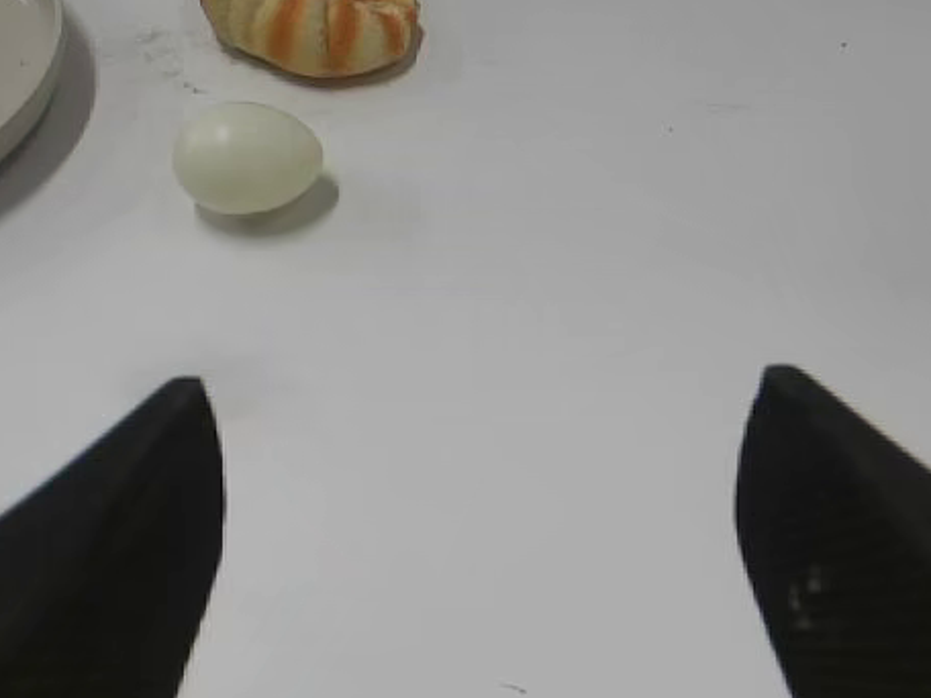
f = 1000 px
### how far is the small whitish egg away from the gripper tips
Give it in centimetres.
Roughly 29.6 centimetres.

